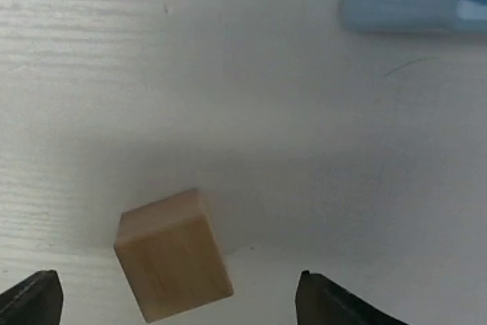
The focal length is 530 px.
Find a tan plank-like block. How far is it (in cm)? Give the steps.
Position in the image: (167, 248)
Endpoints: (151, 204), (187, 309)
Size in pixels = sqrt((187 - 151)**2 + (309 - 204)**2) = 111 px
Physical size ~ 3.6 cm
Distance = focal length * physical size / size in pixels = 530 * 3.6 / 111 = 17.2 cm
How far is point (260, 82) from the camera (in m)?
0.17
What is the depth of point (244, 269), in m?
0.19
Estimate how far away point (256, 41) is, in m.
0.17
